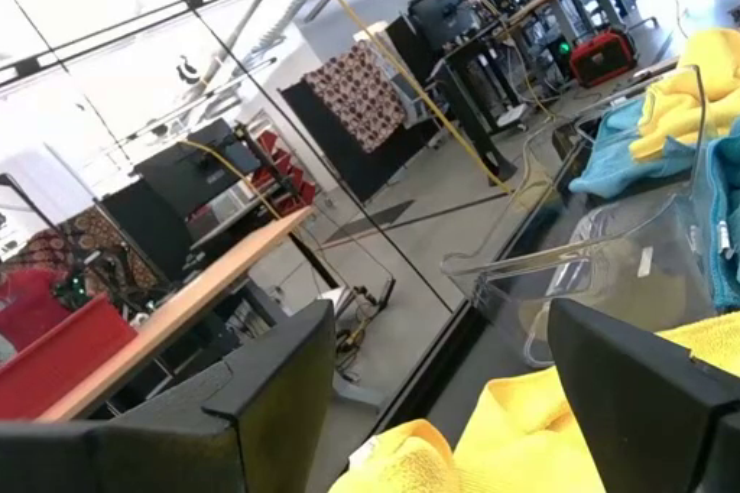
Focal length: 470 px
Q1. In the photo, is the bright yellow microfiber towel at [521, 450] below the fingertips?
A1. Yes.

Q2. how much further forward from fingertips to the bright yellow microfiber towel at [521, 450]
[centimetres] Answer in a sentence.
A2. The remaining forward travel before the fingers are even with the bright yellow microfiber towel at [521, 450] is 10.4 centimetres.

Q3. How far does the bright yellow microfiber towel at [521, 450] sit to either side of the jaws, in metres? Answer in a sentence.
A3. The sideways correction needed to align the end effector with the bright yellow microfiber towel at [521, 450] is 0.050 metres to the right.

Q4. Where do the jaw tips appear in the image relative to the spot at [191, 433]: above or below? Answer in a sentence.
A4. In the image, the jaw tips are above the spot at [191, 433].

